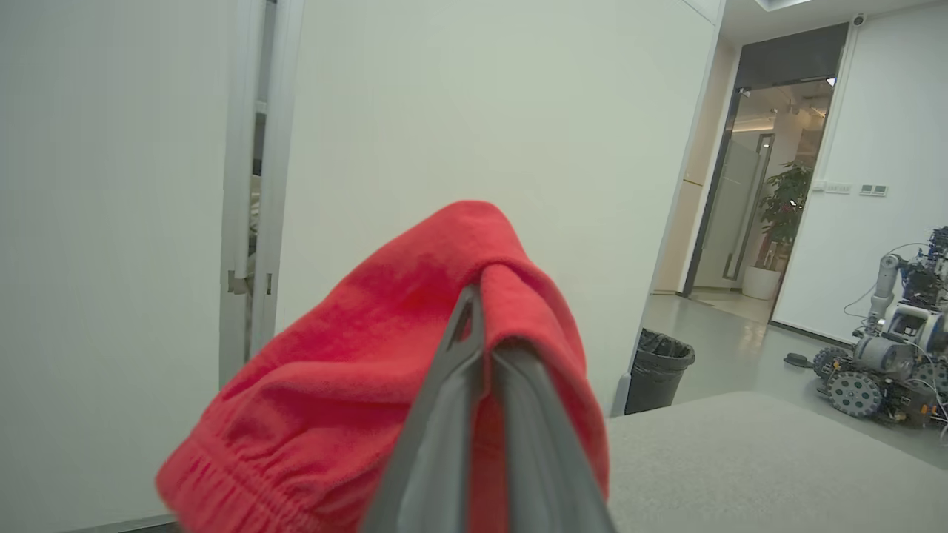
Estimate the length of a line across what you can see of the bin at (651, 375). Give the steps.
Real size ≈ 15.5 cm
Edge pixels: (631, 370), (679, 383)
Apparent size = √((679 - 631)² + (383 - 370)²) = 50 px
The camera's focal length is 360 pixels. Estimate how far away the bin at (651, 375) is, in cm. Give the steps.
Distance = focal length · real size / apparent size = 360 · 15.5 / 50 = 111.6 cm
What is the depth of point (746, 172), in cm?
374.8
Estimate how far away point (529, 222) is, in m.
0.803
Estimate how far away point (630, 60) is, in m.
0.837
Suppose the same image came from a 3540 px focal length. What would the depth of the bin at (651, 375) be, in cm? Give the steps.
Distance = focal length · real size / apparent size = 3540 · 15.5 / 50 = 1097.4 cm
